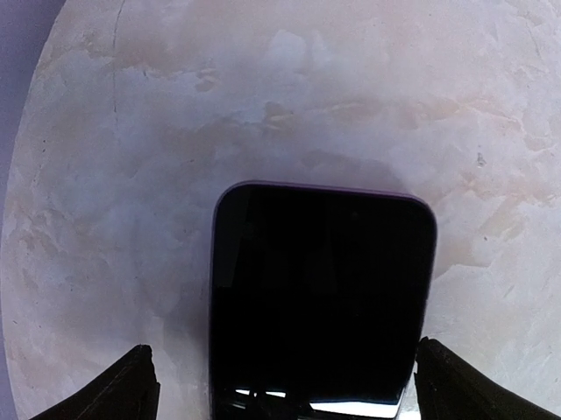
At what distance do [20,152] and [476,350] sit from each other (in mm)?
219

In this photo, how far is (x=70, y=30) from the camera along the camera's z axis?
0.103 m

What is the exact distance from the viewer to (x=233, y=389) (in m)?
0.096

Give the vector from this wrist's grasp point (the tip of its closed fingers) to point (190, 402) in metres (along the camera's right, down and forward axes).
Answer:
(-0.038, 0.028, 0.011)

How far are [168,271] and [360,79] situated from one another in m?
0.097

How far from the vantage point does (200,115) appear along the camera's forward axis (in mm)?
103

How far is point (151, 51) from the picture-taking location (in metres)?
0.103

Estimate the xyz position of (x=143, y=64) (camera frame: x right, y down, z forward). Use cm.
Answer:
(-5.4, -5.7, 10.3)

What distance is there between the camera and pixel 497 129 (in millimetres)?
100

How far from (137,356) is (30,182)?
0.298 feet

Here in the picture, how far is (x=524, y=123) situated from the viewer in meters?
0.100

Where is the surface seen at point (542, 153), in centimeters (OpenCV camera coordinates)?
(11.4, -2.5, 10.0)

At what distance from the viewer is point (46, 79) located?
0.104 m

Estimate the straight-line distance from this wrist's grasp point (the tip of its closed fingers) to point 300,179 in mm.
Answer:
62

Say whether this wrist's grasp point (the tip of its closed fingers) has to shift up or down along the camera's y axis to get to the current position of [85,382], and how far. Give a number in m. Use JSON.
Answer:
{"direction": "down", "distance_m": 0.029}

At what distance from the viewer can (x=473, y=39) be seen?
0.326ft

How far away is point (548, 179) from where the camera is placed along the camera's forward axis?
0.329 feet

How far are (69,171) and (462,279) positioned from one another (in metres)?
0.160

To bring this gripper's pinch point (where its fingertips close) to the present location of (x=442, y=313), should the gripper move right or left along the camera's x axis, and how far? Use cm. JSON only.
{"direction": "right", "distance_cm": 6.0}

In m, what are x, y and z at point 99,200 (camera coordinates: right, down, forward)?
(-0.070, -0.004, 0.105)

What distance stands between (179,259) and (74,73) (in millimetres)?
93

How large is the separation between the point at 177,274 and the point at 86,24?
4.67 inches
